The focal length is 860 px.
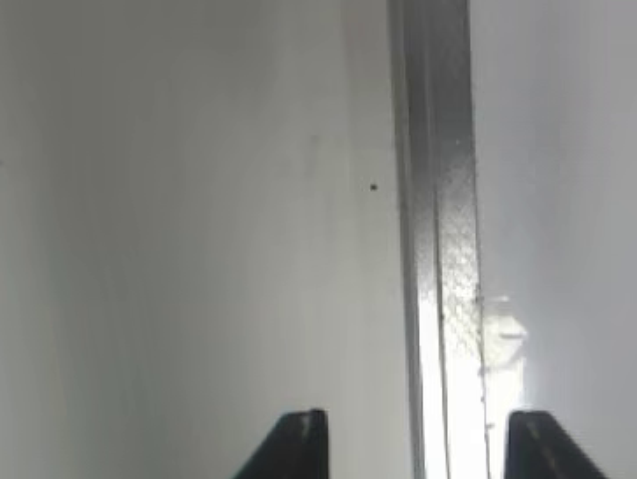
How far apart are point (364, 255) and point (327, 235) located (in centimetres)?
1.2

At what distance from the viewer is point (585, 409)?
0.804ft

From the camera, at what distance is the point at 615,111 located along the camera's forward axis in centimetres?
23.3

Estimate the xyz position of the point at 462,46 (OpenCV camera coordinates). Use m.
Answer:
(0.039, -0.053, 0.233)

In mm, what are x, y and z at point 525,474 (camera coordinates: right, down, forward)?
(24, 27, 97)

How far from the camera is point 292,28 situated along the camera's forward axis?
0.239m

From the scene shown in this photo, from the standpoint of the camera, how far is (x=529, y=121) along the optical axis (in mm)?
234

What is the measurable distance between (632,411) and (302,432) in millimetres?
168

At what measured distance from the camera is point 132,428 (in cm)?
25.4

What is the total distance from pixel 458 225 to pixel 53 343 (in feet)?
0.391

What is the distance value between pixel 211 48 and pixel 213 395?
98 millimetres

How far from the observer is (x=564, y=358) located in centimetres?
24.3

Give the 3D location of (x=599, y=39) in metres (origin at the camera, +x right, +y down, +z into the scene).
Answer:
(0.076, -0.054, 0.230)

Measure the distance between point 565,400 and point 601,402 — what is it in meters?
0.010

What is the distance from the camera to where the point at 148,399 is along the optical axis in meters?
0.253

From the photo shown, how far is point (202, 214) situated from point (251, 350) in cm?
4.1

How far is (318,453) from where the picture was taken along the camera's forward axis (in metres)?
0.104

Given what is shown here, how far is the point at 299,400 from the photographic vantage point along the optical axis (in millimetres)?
252
